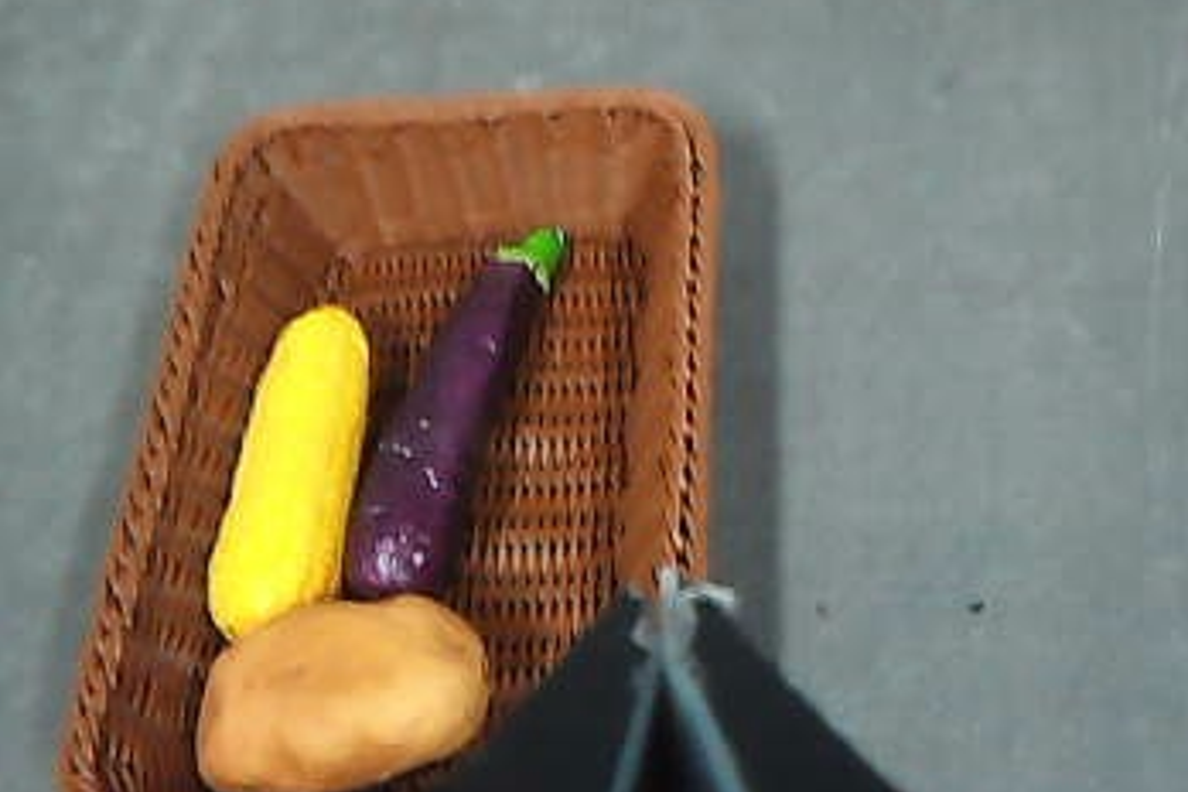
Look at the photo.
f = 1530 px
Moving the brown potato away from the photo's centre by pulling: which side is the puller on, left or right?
Left.
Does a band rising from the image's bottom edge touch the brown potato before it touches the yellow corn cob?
Yes.
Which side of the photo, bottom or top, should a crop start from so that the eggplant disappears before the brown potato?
Top.
